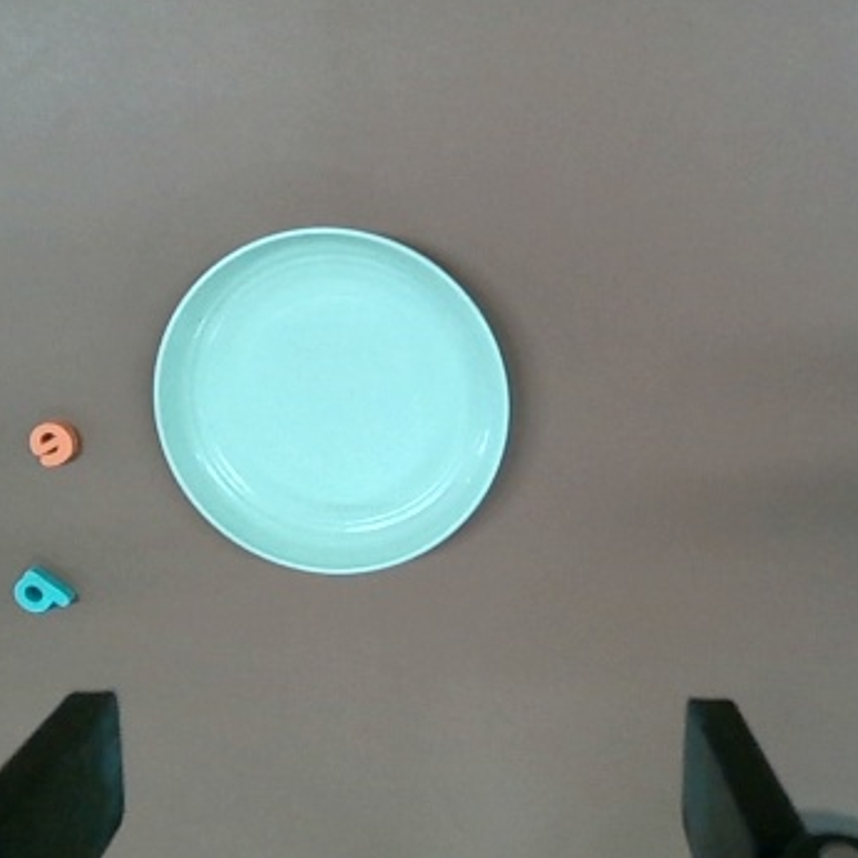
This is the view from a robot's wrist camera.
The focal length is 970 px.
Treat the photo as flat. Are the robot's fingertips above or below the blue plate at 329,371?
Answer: below
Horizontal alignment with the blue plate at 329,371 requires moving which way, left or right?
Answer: left
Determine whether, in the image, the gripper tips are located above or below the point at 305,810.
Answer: above
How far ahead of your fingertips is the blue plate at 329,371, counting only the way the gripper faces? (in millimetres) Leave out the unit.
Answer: 392
